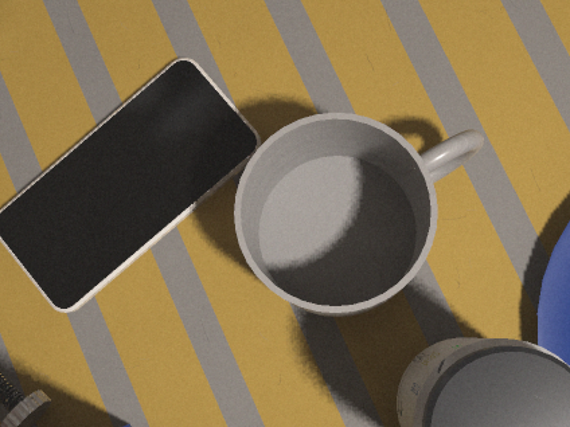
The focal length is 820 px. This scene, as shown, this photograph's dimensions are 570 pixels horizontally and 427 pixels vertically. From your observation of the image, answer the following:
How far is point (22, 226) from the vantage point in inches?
18.14

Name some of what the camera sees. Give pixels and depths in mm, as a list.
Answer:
- phone (125,184): 460 mm
- mug (342,210): 453 mm

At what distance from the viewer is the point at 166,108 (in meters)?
0.47

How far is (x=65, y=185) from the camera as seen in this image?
18.20 inches

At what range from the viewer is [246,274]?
0.46 metres

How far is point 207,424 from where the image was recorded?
1.460 feet

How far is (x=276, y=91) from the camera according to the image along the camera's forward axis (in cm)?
47.0
